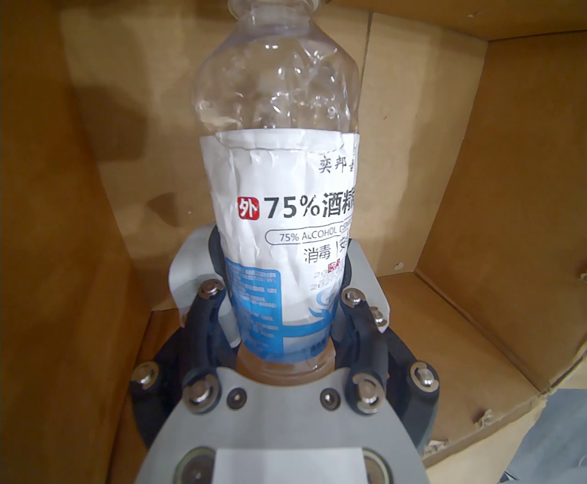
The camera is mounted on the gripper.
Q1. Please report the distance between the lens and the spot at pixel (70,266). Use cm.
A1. About 10 cm

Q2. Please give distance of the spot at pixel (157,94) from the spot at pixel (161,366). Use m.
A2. About 0.15 m

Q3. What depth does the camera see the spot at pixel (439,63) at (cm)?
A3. About 16 cm

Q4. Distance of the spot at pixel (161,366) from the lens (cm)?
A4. About 7 cm

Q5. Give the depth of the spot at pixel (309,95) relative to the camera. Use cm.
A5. About 6 cm

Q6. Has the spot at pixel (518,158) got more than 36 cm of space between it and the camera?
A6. No

